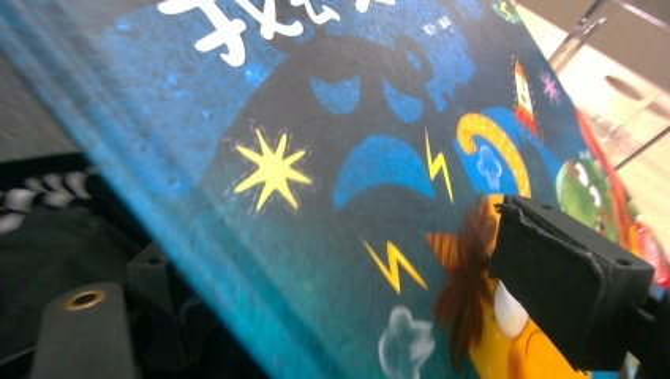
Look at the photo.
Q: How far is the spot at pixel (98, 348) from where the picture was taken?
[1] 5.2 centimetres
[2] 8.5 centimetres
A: 1
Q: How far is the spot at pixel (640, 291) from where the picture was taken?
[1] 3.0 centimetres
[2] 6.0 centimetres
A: 2
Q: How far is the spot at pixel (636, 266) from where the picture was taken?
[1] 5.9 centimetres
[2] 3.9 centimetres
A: 1
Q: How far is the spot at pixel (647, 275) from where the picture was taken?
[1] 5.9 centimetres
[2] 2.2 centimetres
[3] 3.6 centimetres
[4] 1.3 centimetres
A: 1
